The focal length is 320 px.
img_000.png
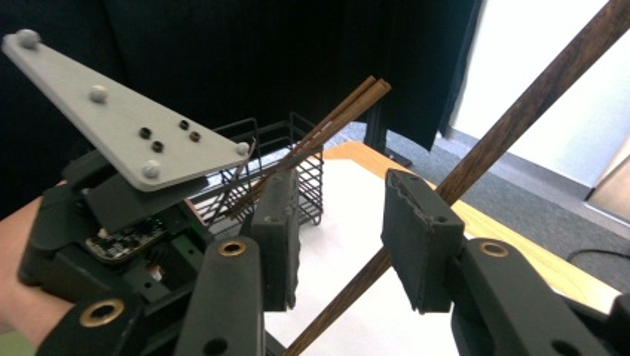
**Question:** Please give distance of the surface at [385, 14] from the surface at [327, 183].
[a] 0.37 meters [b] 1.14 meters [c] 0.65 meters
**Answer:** [b]

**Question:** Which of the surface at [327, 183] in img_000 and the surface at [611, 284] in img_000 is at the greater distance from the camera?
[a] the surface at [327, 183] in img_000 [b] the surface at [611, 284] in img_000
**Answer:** [b]

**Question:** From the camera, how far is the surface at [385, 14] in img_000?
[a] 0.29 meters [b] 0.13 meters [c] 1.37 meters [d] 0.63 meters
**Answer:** [c]

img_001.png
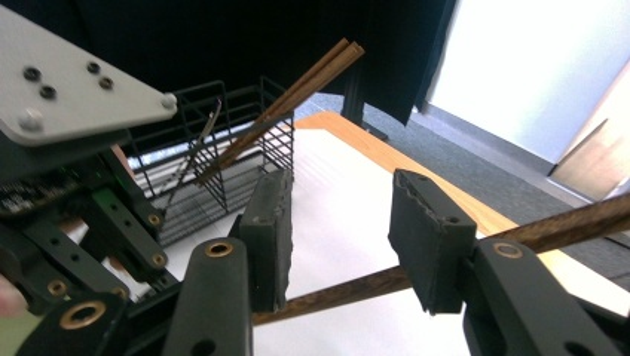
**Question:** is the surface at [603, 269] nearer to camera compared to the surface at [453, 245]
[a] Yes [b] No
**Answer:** [b]

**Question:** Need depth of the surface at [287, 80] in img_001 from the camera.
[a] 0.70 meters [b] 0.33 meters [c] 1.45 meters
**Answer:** [c]

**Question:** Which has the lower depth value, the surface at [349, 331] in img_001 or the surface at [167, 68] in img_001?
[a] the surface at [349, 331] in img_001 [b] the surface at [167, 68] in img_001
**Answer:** [a]

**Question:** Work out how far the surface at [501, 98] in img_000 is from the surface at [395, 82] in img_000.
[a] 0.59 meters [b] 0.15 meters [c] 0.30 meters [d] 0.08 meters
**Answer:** [a]

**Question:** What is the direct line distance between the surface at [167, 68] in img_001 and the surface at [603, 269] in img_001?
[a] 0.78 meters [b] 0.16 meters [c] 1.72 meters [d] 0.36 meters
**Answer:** [c]

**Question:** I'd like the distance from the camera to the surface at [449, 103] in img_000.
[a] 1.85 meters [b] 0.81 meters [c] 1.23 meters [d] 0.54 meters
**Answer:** [a]

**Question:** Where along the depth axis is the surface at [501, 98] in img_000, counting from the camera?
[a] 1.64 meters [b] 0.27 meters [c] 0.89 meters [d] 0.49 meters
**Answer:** [a]

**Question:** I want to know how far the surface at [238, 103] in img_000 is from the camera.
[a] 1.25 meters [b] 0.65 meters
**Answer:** [a]

